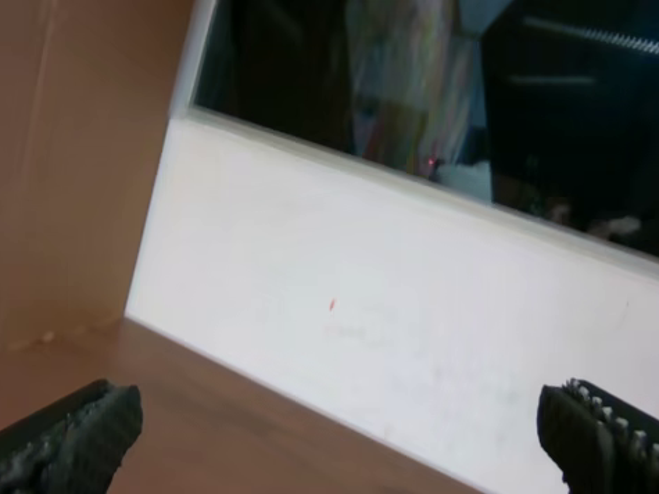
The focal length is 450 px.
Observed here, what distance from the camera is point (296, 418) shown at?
0.671 m

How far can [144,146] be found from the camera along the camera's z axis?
70.8 cm

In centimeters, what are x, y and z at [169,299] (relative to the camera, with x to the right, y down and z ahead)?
(-27.1, 8.9, 77.5)

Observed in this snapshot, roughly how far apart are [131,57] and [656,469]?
71.0 cm

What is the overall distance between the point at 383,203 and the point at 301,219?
12.8cm

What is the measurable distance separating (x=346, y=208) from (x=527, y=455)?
42.6 centimetres

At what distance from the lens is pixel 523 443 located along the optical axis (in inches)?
23.93

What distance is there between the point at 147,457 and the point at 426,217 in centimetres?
45.4

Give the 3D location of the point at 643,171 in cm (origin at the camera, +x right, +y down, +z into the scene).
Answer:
(40.9, -9.9, 57.0)

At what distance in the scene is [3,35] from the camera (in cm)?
47.6

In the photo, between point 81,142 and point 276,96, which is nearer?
point 81,142

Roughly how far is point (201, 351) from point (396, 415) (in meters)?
0.337

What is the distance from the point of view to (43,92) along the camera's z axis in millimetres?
534

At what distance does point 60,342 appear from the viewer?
0.674m

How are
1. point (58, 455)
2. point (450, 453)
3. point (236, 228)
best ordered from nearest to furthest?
point (58, 455) < point (450, 453) < point (236, 228)

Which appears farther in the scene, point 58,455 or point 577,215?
point 577,215

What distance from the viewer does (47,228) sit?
60.5 cm

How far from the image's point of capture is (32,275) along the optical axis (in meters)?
0.612

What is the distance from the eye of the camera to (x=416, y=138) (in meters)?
0.661

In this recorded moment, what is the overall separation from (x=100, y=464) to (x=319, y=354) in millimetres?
618

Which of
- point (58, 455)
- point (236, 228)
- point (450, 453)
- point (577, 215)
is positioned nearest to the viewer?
point (58, 455)

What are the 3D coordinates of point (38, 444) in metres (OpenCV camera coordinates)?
(-0.046, 0.032, 0.073)

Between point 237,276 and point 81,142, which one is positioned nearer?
point 81,142
